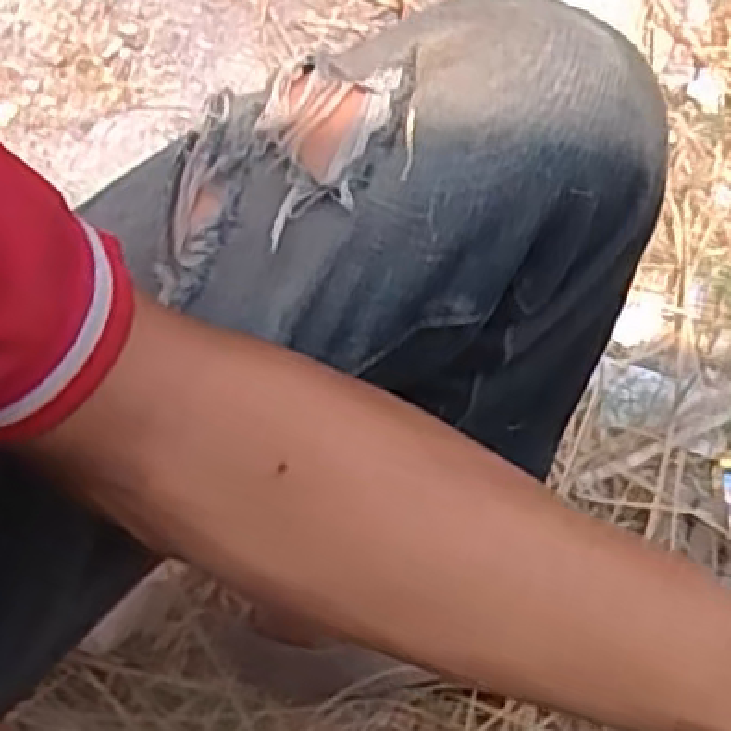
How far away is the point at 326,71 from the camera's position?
0.424m

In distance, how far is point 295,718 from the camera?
77.8 cm

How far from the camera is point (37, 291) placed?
1.058 ft

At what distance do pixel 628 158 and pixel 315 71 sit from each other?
0.124m

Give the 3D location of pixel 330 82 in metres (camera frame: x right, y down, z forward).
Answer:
(-0.013, -0.108, 0.417)

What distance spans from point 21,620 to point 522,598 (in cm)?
26.4

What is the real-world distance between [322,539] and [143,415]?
7.0cm

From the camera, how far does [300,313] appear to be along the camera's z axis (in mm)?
424

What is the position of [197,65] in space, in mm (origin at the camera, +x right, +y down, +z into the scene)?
(-161, -287, 1053)

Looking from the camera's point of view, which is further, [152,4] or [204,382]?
[152,4]

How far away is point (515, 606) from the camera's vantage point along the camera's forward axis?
331 mm

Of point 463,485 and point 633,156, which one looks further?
point 633,156

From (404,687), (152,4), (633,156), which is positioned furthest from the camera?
(152,4)

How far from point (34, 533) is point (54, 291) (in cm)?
20.0

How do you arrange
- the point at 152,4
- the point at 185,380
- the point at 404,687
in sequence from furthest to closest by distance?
the point at 152,4
the point at 404,687
the point at 185,380

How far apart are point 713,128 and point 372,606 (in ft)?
2.564

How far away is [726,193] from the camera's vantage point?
97.1 cm

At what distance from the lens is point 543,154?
15.38 inches

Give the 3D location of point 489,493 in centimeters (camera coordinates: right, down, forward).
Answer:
(3.9, 4.0, 34.1)

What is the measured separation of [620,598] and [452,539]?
0.174 ft

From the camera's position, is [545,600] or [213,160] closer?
[545,600]

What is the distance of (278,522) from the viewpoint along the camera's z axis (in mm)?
358

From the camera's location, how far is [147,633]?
80.9 cm
